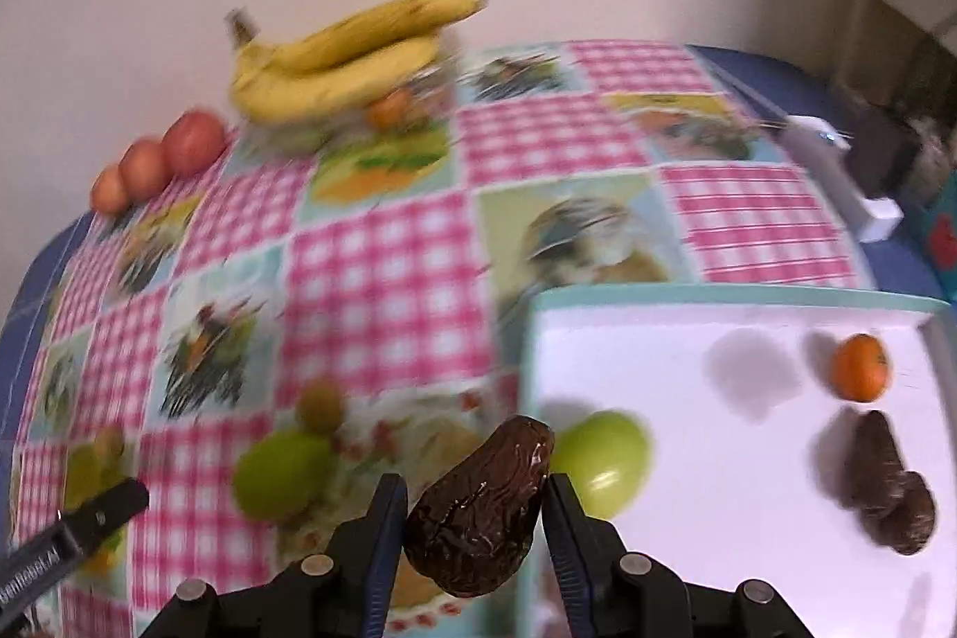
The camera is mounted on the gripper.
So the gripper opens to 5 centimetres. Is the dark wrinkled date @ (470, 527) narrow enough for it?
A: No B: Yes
B: Yes
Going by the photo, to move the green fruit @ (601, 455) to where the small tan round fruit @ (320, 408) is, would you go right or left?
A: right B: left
B: left
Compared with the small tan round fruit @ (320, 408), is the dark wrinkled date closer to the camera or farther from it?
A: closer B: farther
A: closer
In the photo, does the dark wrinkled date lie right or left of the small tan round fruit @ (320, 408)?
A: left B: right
B: right
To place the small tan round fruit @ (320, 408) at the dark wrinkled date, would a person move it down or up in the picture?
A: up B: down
B: down
